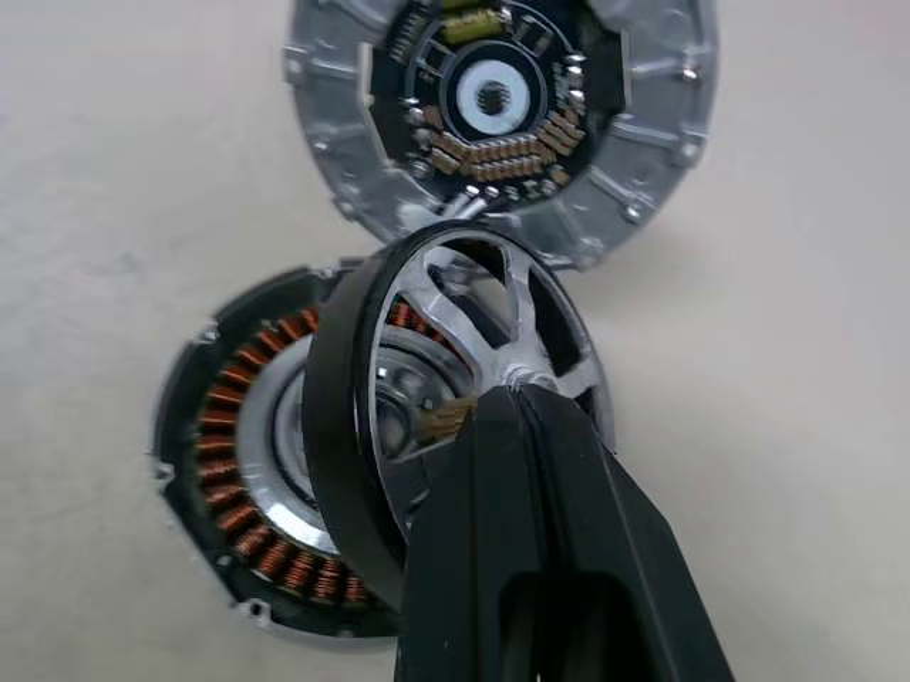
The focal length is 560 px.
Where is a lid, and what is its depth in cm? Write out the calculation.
Location: (558, 112)
Edge pixels: (306, 134), (705, 134)
Apparent span = 705 - 306 = 399 px
True span ~ 9.1 cm
Depth = focal length * true span / apparent span = 560 * 9.1 / 399 = 12.8 cm
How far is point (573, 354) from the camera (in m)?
0.13
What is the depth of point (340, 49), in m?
0.12
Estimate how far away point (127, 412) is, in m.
0.15
